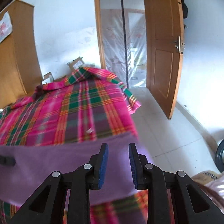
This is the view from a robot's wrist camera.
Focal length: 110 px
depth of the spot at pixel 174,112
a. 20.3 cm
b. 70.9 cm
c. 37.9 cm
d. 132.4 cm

d

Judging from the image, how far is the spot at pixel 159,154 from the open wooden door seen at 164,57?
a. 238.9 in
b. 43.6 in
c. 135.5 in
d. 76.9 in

b

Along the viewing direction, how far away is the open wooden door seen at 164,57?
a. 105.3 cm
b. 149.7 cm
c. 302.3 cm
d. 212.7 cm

a

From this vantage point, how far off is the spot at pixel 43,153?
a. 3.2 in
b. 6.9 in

b

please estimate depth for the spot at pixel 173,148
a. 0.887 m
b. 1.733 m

a

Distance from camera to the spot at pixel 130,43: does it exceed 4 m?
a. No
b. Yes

a

